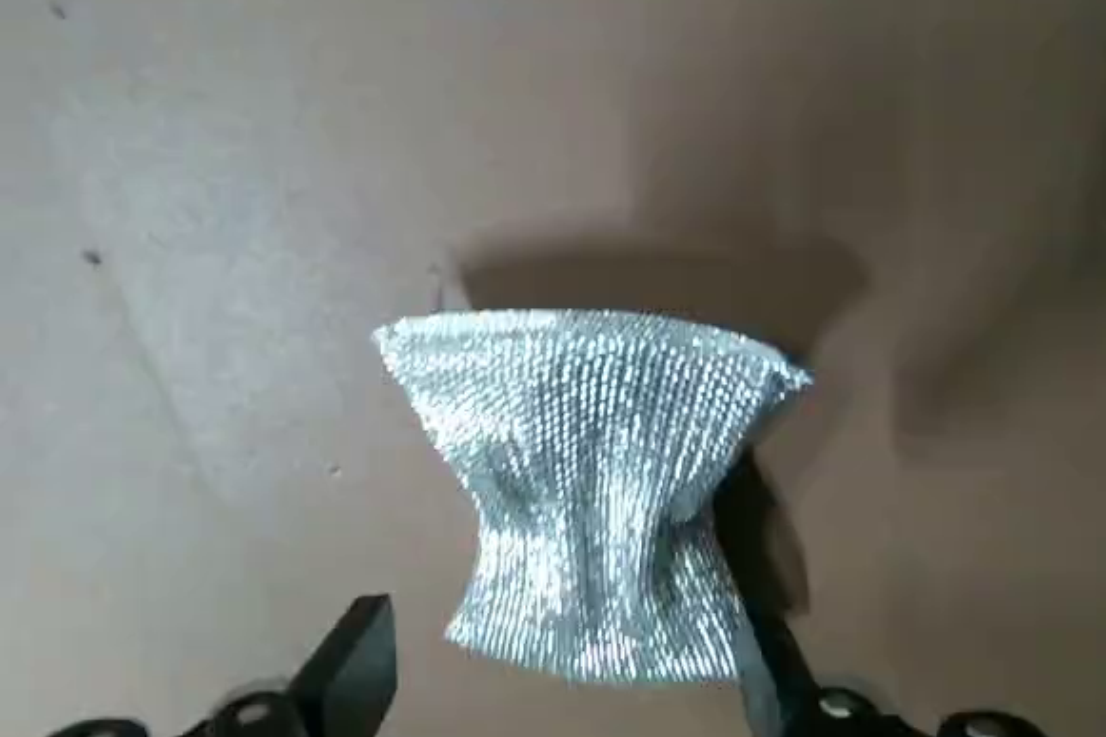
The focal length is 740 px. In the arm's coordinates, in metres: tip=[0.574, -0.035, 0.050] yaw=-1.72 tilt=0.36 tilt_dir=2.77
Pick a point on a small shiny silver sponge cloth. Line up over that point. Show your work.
Small shiny silver sponge cloth: at (591, 429)
Spot straight below the gripper: (582, 551)
Error right in the picture ≈ 0.002 m
Error up in the picture ≈ 0.034 m
Picture right, in the arm's axes = (cos(yaw), sin(yaw)) = (cos(-1.72), sin(-1.72)) = (-0.149, -0.989)
Picture up, in the arm's axes = (-sin(yaw), cos(yaw)) = (0.989, -0.149)
Move = error right × picture right + error up × picture up = 0.002 × (-0.149, -0.989) + 0.034 × (0.989, -0.149) = (0.033, -0.007) m
Target = tip + move = (0.574, -0.035) + (0.033, -0.007) = (0.607, -0.042) m
Distance to move = √(0.033² + (-0.007)²) = 0.034 m
Already lined up (within 0.02 m)? 0.034 ≥ 0.02, so no
